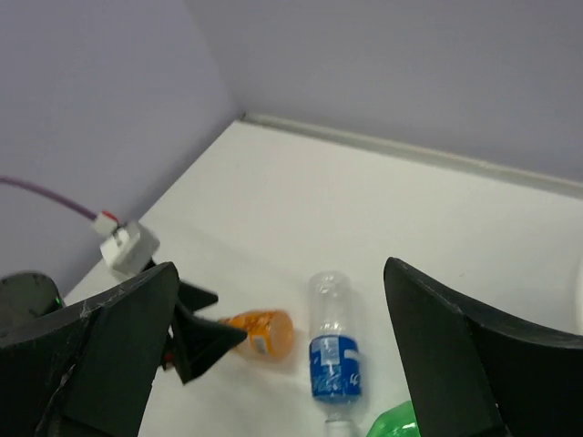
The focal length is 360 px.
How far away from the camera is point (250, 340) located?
0.47 m

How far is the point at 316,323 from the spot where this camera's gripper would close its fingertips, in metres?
0.33

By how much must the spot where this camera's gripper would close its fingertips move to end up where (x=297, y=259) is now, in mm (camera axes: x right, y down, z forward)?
(12, 44, 442)

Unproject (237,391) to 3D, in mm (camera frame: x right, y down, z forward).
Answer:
(-77, 234, 494)

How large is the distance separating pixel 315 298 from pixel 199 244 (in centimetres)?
29.4

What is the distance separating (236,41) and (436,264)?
0.60 metres

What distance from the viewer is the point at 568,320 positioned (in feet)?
1.39

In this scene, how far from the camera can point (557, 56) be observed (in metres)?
0.44

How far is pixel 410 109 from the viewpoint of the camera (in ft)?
2.08

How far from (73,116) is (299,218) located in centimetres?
45.9

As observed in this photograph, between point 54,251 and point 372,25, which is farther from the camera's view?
point 54,251

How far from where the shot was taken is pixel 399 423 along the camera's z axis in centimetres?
37.5

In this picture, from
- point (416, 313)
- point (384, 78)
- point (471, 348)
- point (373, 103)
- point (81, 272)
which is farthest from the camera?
point (81, 272)

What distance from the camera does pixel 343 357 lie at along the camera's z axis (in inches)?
16.48

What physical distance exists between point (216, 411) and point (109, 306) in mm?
460

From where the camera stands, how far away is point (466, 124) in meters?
0.59

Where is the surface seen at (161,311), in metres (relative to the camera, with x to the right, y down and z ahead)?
(-0.048, 0.033, 0.131)

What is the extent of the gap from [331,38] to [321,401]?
1.832 ft

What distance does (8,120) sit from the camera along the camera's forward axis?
1.928 ft

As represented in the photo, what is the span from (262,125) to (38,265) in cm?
55.7

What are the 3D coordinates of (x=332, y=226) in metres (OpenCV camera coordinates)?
(0.065, 0.008, 0.610)

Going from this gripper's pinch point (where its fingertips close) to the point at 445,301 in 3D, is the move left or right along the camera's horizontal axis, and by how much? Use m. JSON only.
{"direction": "right", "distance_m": 0.045}

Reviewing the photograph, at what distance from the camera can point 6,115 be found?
58.4 cm

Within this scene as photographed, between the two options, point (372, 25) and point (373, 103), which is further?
point (373, 103)

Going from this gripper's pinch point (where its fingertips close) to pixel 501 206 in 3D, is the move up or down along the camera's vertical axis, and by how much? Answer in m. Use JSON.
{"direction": "up", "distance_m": 0.042}

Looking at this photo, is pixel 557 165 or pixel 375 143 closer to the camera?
pixel 557 165

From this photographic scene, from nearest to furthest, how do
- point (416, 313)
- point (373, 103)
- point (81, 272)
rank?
point (416, 313)
point (373, 103)
point (81, 272)
